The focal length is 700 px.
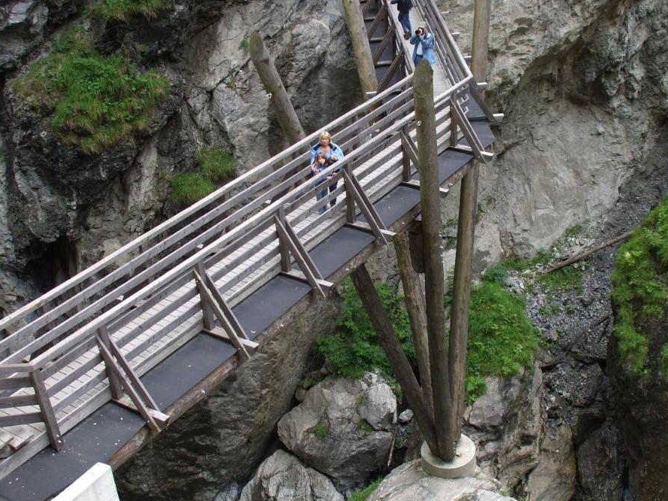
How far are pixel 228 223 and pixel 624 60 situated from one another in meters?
12.1

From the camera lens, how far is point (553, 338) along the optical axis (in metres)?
15.1

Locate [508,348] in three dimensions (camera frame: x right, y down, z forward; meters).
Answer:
(3.35, 1.89, 13.42)

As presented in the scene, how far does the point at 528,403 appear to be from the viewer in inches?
522

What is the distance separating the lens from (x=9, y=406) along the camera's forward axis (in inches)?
219

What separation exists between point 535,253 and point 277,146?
7.09m

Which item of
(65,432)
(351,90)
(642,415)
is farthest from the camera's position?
(351,90)

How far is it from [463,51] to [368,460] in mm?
8651

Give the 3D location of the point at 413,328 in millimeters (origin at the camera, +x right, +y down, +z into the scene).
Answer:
(1207, 1180, 10654)

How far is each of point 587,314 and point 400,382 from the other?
22.3 feet

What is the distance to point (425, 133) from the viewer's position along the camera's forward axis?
7.33m

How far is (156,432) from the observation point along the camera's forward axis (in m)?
6.09

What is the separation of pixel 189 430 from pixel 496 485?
5.70m

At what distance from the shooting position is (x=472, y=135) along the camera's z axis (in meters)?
9.32

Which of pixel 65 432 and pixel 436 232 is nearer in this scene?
pixel 65 432

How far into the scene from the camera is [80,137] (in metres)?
11.6

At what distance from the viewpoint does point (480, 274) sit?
16405 millimetres

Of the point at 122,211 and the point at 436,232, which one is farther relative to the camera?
the point at 122,211

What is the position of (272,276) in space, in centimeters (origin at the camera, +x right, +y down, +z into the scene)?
(-66, 28, 764)

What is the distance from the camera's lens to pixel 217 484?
13818 millimetres

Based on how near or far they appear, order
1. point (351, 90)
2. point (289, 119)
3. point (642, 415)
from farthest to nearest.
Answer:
point (351, 90)
point (642, 415)
point (289, 119)

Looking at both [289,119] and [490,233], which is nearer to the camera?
[289,119]

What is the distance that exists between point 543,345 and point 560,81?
6.29 meters
